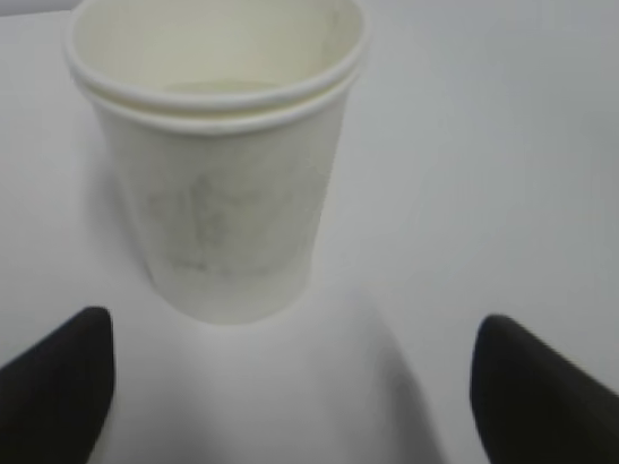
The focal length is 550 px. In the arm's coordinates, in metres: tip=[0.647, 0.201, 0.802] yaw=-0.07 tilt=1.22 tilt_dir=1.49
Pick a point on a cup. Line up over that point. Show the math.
Cup: pixel (222, 164)
Spot straight below the gripper: (293, 413)
Error right in the image ≈ -0.017 m
Error up in the image ≈ 0.019 m
Image right, in the arm's axes = (cos(yaw), sin(yaw)) = (cos(-0.07), sin(-0.07)) = (0.998, -0.070)
Image up, in the arm's axes = (-sin(yaw), cos(yaw)) = (0.070, 0.998)
Move = error right × image right + error up × image up = -0.017 × (0.998, -0.070) + 0.019 × (0.070, 0.998) = (-0.016, 0.020) m
New position = tip + move = (0.647, 0.201) + (-0.016, 0.020) = (0.631, 0.221) m
Length of the move = √((-0.016)² + 0.020²) = 0.026 m
Already lined up (within 0.02 m)? 0.026 ≥ 0.02, so no
